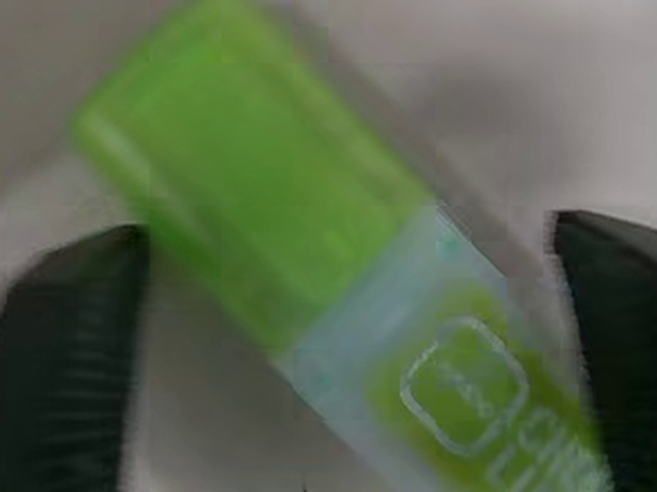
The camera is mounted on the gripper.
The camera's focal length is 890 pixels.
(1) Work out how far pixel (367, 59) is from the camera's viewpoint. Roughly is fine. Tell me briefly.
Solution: It's roughly 4 in from the lens.
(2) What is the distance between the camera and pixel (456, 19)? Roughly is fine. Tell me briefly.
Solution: 4 in.
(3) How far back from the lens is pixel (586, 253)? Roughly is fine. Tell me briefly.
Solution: It's about 4 in away.
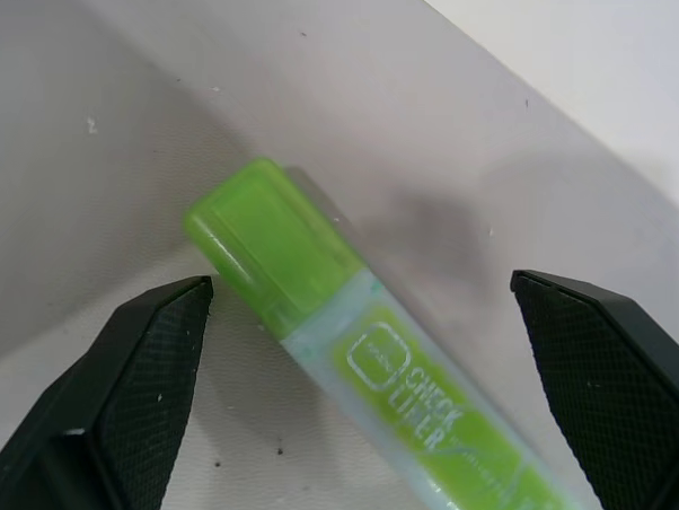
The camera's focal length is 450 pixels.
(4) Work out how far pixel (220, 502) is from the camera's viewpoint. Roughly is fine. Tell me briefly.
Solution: It's roughly 4 in from the lens.
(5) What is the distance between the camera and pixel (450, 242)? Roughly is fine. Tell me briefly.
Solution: 5 in.
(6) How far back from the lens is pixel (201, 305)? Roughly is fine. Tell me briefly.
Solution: It's about 3 in away.
